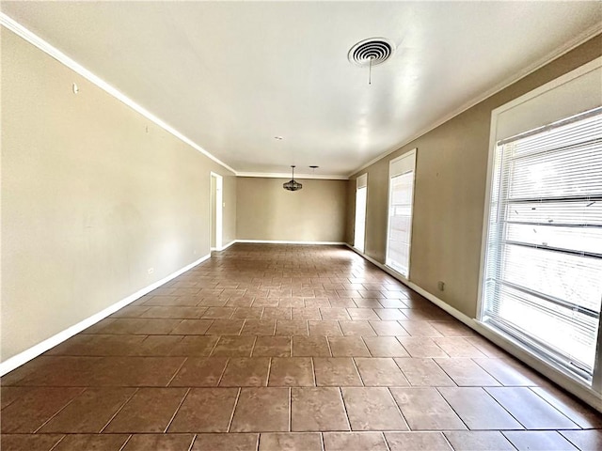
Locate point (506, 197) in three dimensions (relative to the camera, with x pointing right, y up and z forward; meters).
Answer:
(1.96, 0.26, 2.51)

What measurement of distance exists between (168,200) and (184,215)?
0.70 m

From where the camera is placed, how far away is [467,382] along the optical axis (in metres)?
1.93

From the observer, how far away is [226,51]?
2.07 m

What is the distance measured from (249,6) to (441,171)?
301 cm

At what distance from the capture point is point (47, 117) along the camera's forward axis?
2.15 metres

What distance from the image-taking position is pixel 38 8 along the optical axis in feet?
5.58

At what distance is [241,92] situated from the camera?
2814mm

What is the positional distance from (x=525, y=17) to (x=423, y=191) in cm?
255

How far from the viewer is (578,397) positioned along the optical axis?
1.78 m

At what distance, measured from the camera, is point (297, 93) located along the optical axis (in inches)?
111

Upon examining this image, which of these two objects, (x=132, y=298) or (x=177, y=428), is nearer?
(x=177, y=428)

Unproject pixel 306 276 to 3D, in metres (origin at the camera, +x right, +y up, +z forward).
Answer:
(0.10, -0.96, 4.93)

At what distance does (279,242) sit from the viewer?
964cm

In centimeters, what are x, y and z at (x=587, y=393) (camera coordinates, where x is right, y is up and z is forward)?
(189, -111, 173)

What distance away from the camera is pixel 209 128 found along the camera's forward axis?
13.6ft

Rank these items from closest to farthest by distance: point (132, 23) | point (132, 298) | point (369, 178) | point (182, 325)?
point (132, 23), point (182, 325), point (132, 298), point (369, 178)

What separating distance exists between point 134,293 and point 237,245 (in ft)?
17.7

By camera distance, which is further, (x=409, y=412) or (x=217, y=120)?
(x=217, y=120)

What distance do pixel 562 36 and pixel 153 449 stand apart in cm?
359

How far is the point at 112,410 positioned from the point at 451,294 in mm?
3432

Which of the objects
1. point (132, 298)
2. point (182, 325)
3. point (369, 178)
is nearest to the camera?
point (182, 325)

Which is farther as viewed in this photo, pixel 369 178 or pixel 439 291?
pixel 369 178
